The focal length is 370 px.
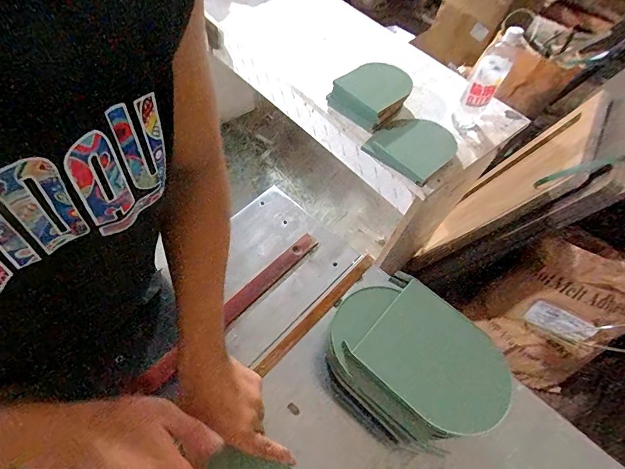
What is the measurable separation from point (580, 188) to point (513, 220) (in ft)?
0.926

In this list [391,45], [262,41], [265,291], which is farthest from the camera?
[262,41]

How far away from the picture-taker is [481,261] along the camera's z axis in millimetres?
1437

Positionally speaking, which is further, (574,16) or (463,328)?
(574,16)

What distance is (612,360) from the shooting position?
3.854 ft

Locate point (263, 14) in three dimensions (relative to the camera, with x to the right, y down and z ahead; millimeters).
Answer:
(-187, -818, 1355)

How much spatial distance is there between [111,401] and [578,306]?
1298mm

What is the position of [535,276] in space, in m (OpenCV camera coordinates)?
(0.712, 0.136, 1.270)

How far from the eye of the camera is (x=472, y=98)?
91.5 centimetres

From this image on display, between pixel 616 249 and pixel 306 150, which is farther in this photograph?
pixel 306 150

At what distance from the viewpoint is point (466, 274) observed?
4.882ft

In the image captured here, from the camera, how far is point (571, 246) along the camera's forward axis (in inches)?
45.08

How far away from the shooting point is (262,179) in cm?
192.3

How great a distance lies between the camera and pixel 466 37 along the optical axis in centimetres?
210.5

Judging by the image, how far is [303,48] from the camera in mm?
1340

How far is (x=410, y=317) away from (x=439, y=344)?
1.97 inches

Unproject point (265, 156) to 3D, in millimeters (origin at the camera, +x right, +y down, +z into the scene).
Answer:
(-247, -403, 1879)

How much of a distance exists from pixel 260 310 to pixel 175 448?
0.844ft

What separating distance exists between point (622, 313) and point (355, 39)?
3.730ft

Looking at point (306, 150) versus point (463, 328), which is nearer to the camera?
point (463, 328)

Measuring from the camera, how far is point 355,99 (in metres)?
0.897

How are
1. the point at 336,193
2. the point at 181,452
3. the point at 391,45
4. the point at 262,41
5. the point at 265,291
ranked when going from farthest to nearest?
the point at 336,193 > the point at 262,41 > the point at 391,45 > the point at 265,291 > the point at 181,452

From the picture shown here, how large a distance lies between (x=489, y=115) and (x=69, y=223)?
104.1 centimetres
